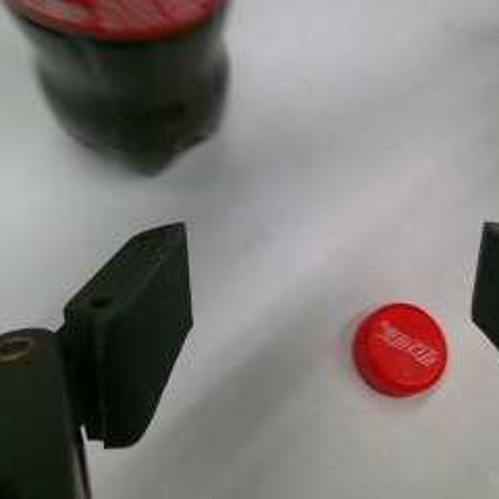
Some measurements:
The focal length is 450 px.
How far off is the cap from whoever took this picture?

0.149 m.

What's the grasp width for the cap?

0.031 m.

